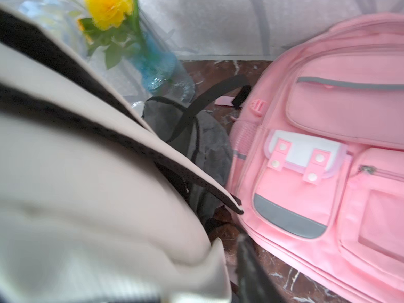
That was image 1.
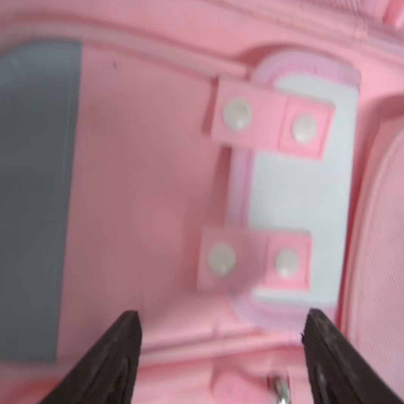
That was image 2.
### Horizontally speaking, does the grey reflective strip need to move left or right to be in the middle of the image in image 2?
Right.

